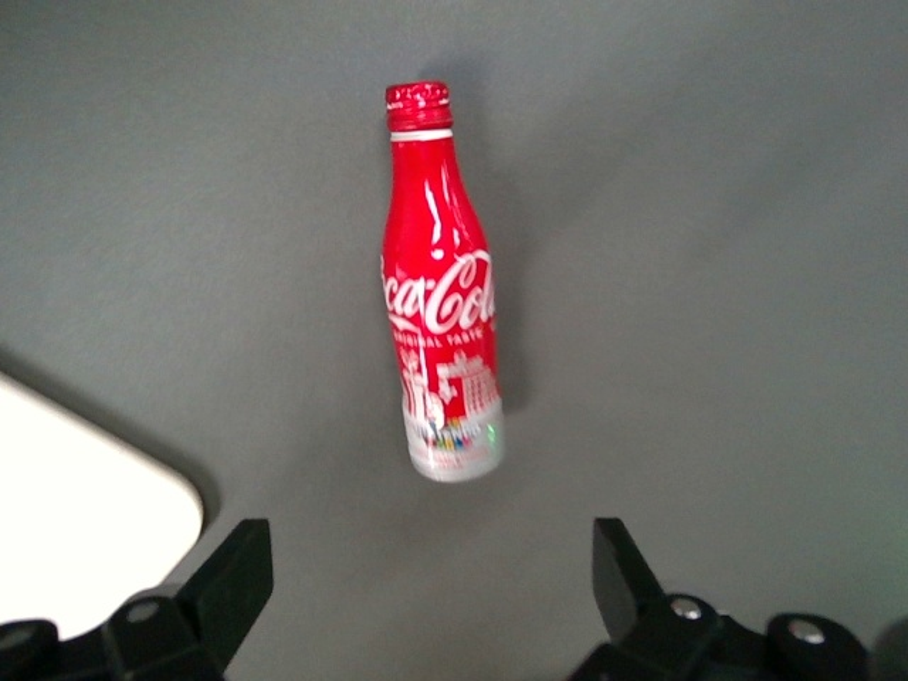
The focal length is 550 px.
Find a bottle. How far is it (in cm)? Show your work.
Location: (436, 263)
Opposite edges: (413, 83), (462, 480)
Apparent span = sqrt((462 - 413)**2 + (480 - 83)**2) = 400 px
True span ~ 18.2 cm
Distance from the camera = focal length * true span / apparent span = 550 * 18.2 / 400 = 25.0 cm
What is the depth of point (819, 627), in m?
0.088
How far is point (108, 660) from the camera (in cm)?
8.6
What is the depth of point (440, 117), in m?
0.222
